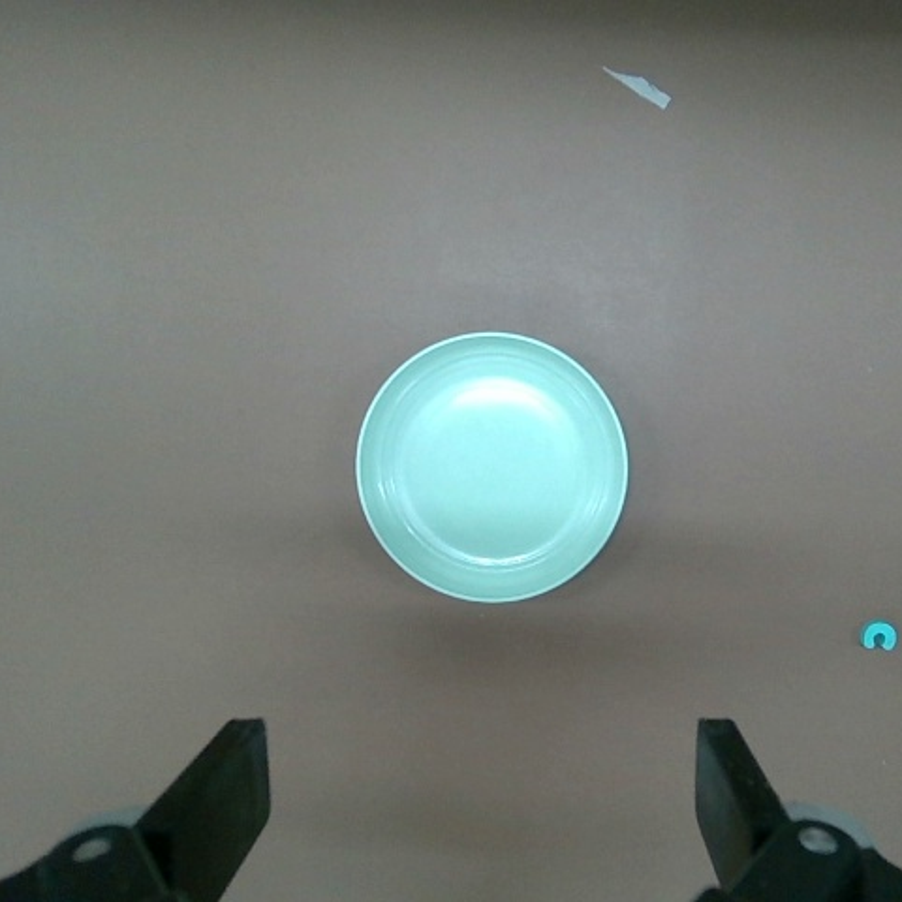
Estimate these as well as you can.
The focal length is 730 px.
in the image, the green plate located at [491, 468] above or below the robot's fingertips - Above.
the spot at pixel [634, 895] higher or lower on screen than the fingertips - Lower.
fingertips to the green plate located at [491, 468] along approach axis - 39 cm.
